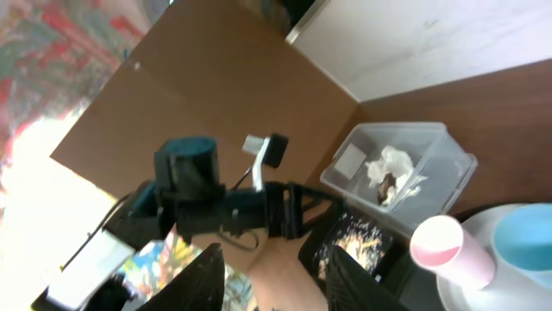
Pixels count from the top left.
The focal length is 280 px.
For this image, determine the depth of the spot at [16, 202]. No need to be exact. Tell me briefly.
Approximately 229 cm.
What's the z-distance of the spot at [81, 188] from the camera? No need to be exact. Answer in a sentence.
It's 239 cm away.
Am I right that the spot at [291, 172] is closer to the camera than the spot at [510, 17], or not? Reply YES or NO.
NO
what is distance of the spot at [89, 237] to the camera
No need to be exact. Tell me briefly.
Looks like 36 cm.
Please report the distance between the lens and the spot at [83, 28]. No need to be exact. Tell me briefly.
Depth: 237 cm.
